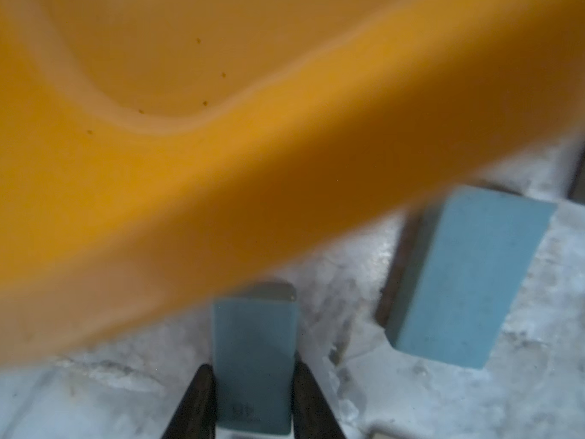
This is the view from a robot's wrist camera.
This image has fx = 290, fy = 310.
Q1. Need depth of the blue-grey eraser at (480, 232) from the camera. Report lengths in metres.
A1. 0.068 m.

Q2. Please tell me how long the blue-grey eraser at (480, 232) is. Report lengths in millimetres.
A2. 43 mm.

